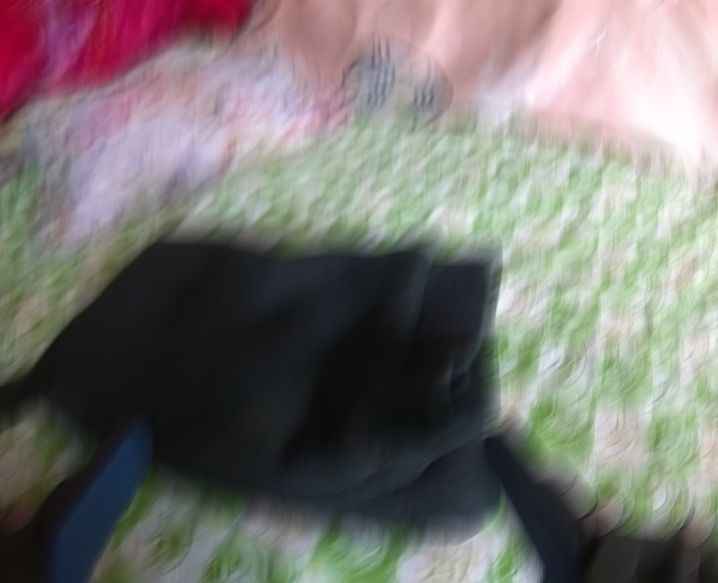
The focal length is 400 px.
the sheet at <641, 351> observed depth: 231 millimeters
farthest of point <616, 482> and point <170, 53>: point <170, 53>
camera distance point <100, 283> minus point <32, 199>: -69 millimeters
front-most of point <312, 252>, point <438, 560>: point <438, 560>
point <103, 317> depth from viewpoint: 193 millimeters
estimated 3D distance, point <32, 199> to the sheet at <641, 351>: 677 millimeters
